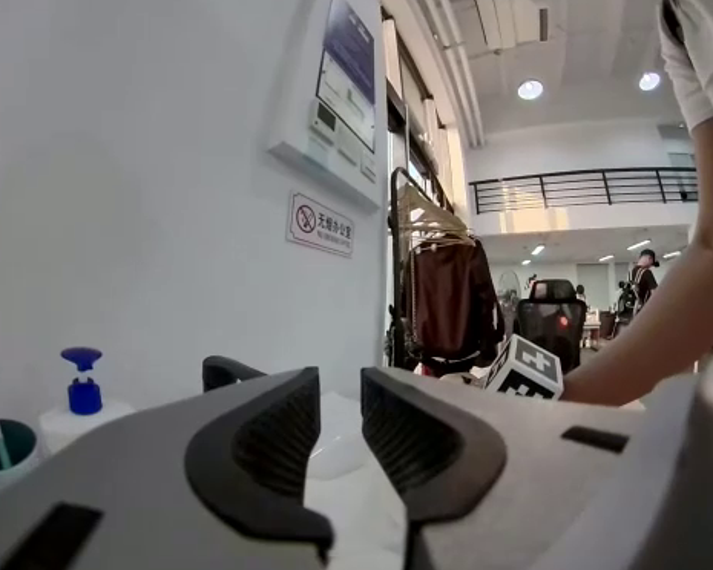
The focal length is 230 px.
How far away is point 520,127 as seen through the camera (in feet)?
13.363

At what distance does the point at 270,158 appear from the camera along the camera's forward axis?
40.5cm

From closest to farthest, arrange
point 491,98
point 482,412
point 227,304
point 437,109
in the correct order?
point 482,412, point 227,304, point 437,109, point 491,98

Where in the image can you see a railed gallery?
(583, 187)

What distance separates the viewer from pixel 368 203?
2.263 ft

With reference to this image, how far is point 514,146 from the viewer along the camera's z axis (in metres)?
4.347

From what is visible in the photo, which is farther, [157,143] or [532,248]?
[532,248]

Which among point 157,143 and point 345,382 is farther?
point 345,382

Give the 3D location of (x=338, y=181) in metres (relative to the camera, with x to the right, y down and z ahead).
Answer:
(-0.045, -0.264, 0.549)

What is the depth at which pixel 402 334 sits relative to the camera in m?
0.748

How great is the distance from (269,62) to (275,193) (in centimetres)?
32.0

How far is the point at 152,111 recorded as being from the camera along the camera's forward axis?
0.200 metres

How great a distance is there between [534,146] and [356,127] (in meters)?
6.090

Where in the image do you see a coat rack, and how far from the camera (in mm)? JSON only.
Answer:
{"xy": [445, 291], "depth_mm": 1301}

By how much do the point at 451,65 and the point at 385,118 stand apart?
387.7 centimetres

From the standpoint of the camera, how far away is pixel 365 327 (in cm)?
73.0

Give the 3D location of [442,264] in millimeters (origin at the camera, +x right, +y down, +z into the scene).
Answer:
(508, -116, 1324)

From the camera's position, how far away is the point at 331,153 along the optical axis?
1.638 feet

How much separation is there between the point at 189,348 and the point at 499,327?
1476 mm
